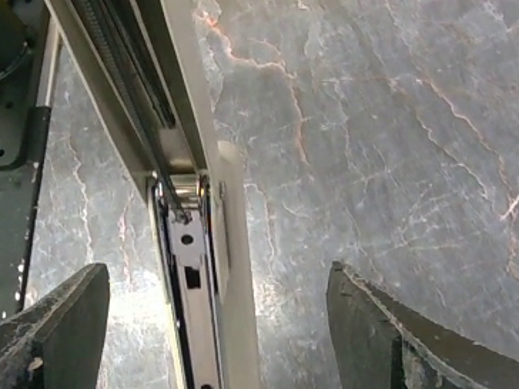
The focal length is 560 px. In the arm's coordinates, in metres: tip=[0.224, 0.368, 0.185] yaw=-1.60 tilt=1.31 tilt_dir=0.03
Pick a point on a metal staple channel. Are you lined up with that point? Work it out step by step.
Metal staple channel: at (200, 322)
Where the gripper would land if lowered vertically: (255, 334)
Gap right in the picture ≈ -0.016 m
Gap up in the picture ≈ 0.000 m
Picture right, in the arm's axes = (cos(yaw), sin(yaw)) = (cos(-1.60), sin(-1.60)) = (-0.029, -1.000)
Picture up, in the arm's axes = (-sin(yaw), cos(yaw)) = (1.000, -0.029)
Move = gap right × picture right + gap up × picture up = -0.016 × (-0.029, -1.000) + 0.000 × (1.000, -0.029) = (0.000, 0.016) m
Target = tip + move = (0.224, 0.368) + (0.000, 0.016) = (0.224, 0.384) m
Length of the move = √(0.000² + 0.016²) = 0.016 m
Lined up (within 0.02 m)? 0.016 < 0.02, so yes
